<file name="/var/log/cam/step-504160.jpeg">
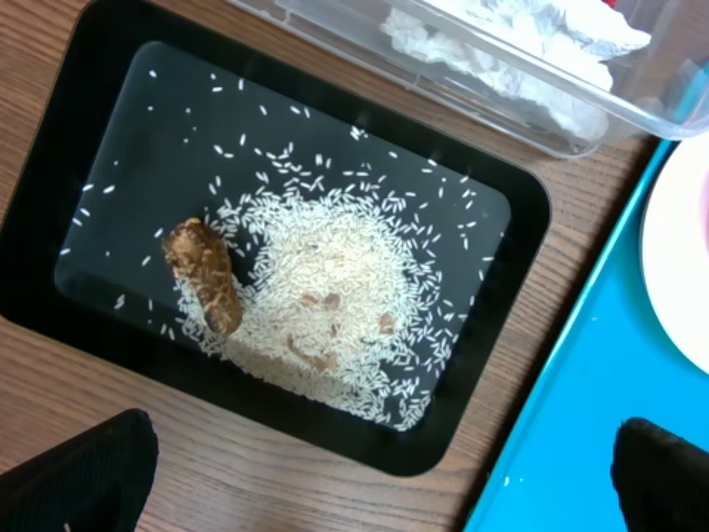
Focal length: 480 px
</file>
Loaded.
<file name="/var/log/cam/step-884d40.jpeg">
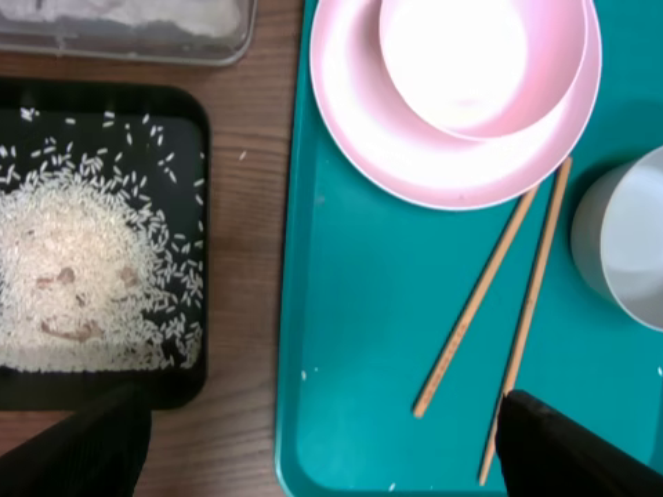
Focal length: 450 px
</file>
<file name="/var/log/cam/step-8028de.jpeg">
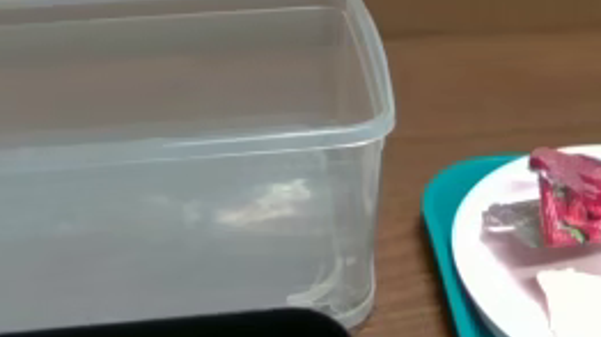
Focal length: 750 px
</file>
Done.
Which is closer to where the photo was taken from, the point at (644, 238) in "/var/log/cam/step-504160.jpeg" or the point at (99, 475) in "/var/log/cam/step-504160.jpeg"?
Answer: point at (99, 475) in "/var/log/cam/step-504160.jpeg"
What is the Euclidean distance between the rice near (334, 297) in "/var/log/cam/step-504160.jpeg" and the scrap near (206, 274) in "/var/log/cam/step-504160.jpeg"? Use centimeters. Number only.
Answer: 7.5
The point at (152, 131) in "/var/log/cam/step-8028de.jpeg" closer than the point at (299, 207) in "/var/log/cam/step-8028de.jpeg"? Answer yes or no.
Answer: no
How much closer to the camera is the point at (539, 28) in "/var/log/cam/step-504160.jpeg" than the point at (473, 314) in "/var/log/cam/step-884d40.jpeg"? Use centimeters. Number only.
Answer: 6.0
